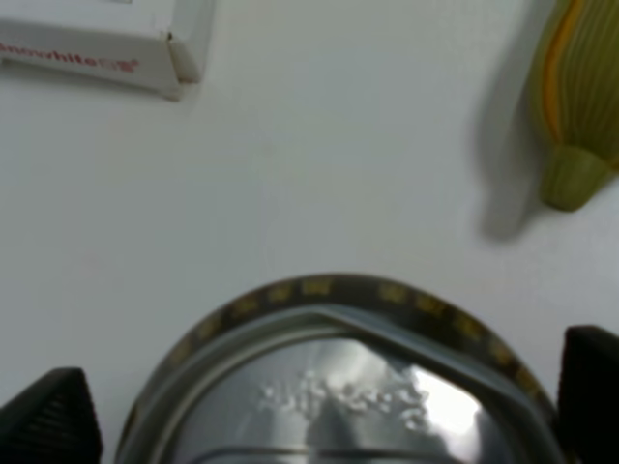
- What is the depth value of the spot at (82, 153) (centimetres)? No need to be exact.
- 20 cm.
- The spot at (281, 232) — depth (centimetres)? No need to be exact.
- 19 cm.
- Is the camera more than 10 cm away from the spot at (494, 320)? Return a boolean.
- True
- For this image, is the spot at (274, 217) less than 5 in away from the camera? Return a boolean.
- False
